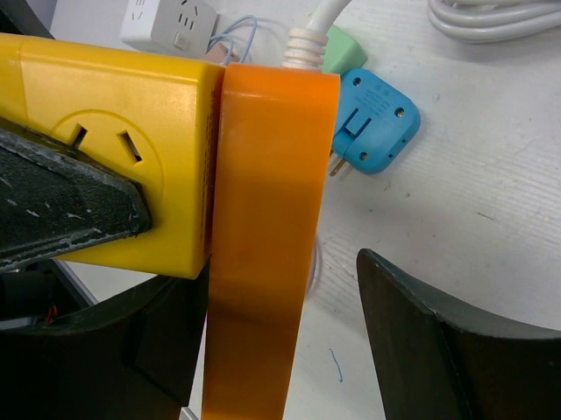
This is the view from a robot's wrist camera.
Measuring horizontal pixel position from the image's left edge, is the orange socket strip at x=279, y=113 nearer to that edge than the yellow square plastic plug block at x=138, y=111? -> no
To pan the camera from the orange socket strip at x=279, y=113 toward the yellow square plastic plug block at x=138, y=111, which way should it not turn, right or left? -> right
